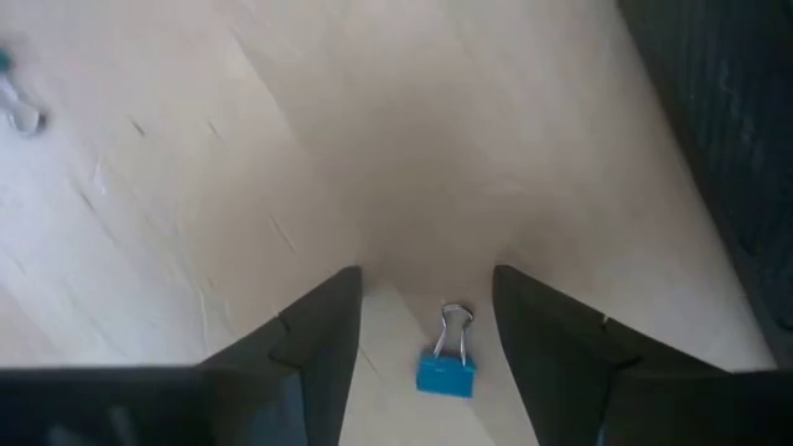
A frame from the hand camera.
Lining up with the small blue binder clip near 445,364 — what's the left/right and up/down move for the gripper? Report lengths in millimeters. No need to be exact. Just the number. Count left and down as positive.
-3, +16
